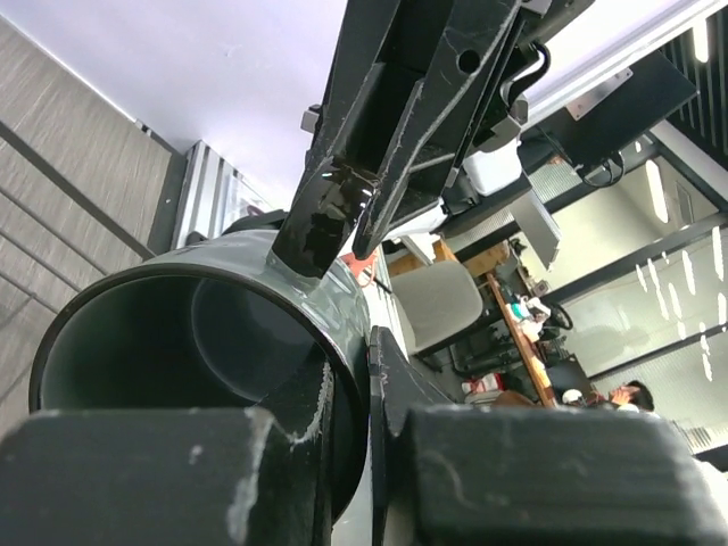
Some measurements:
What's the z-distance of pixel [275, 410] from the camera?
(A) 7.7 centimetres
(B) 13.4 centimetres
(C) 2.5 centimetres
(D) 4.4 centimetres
(A)
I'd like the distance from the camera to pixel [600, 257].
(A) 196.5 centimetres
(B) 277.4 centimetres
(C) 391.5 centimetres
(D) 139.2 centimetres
(C)
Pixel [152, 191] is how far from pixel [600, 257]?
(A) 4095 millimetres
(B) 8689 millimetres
(A)
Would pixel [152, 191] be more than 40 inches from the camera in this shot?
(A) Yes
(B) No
(B)
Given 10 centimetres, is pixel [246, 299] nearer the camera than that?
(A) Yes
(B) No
(B)
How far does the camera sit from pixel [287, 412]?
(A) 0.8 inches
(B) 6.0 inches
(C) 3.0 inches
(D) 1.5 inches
(C)
